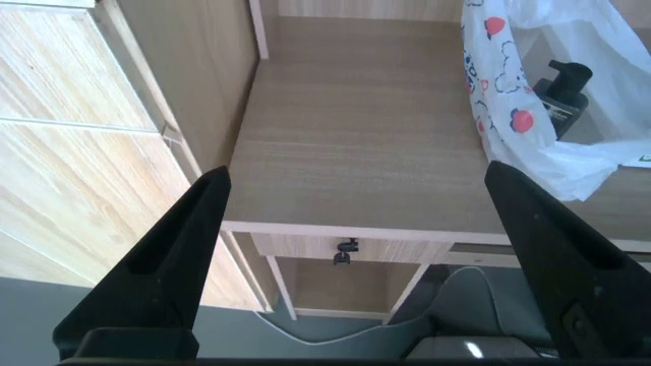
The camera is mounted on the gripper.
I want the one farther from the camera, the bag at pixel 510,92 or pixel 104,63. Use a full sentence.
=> Checking the bag at pixel 510,92 against pixel 104,63, the farther from the camera turns out to be the bag at pixel 510,92.
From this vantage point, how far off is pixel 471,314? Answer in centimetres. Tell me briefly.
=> The z-distance from the camera to pixel 471,314 is 102.3 cm.
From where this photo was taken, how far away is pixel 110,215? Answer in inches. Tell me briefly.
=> The depth of pixel 110,215 is 20.8 in.
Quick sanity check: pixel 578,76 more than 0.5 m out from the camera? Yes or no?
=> No.
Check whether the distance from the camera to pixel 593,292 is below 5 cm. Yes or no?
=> No.
